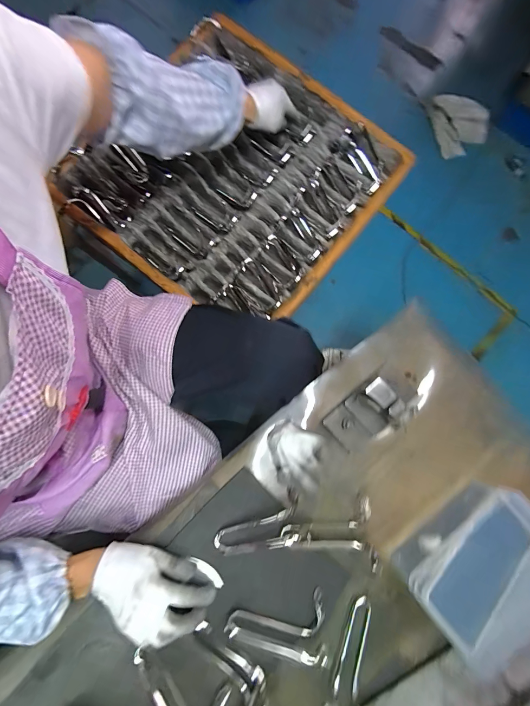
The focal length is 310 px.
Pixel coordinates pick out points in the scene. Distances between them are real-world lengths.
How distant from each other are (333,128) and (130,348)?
63.8 centimetres

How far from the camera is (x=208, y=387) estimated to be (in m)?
0.42

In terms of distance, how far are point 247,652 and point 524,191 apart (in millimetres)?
1941

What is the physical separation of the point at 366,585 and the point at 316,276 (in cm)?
50.6

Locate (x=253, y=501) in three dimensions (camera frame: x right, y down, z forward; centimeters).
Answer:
(-1.6, 21.1, 43.5)

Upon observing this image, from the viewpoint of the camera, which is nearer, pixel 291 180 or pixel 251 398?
pixel 251 398

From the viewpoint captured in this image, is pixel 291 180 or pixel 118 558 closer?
pixel 118 558

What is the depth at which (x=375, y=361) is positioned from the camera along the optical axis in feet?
1.53

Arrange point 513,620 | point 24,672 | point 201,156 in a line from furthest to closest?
point 201,156 → point 24,672 → point 513,620

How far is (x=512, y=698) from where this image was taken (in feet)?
1.05

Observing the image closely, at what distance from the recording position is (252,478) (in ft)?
1.45

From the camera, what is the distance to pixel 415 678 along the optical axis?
0.39m

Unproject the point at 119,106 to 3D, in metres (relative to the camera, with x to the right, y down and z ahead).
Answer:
(-0.176, -0.298, 0.370)

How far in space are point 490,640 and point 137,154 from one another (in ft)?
3.16

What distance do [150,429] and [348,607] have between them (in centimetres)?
36.9

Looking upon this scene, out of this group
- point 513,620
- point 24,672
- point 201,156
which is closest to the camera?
point 513,620

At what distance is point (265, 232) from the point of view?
0.62 meters

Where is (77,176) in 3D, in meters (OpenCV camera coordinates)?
(-0.377, -0.356, 0.616)

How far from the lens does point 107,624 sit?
42.0cm

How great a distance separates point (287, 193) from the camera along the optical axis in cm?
63.1

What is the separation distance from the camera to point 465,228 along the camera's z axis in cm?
151.8

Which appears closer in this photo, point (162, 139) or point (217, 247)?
point (162, 139)

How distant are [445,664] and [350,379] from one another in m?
0.38
